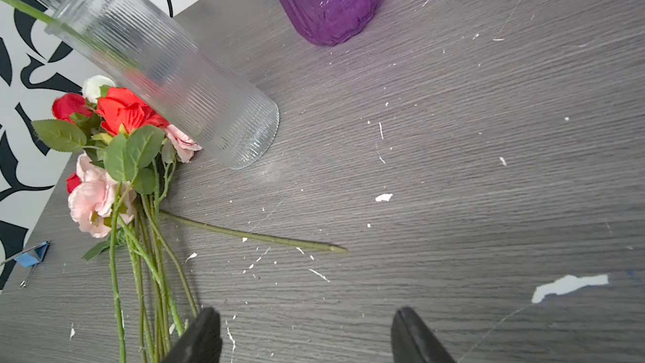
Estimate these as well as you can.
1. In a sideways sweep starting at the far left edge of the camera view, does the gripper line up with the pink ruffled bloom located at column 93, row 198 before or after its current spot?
Before.
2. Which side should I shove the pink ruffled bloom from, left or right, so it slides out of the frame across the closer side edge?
Right.
